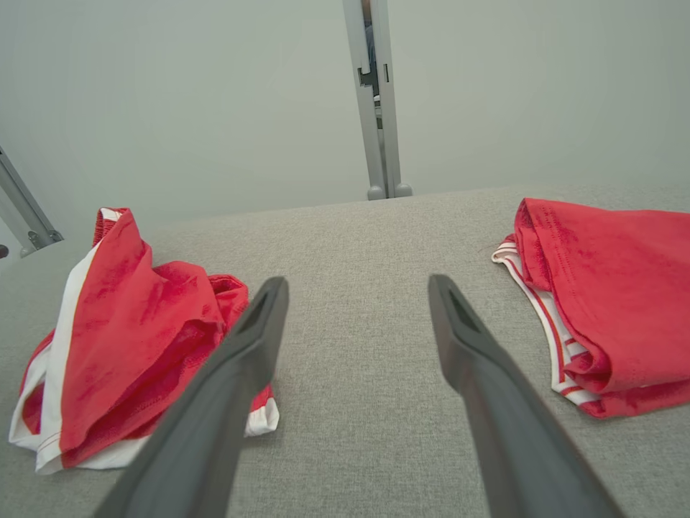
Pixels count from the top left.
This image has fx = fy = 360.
[INFO] the point at <205, 64> camera range: 30 inches.
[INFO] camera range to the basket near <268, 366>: No basket visible.
[INFO] 3D distance between the point at <642, 471> and the point at <466, 352>: 8 inches.
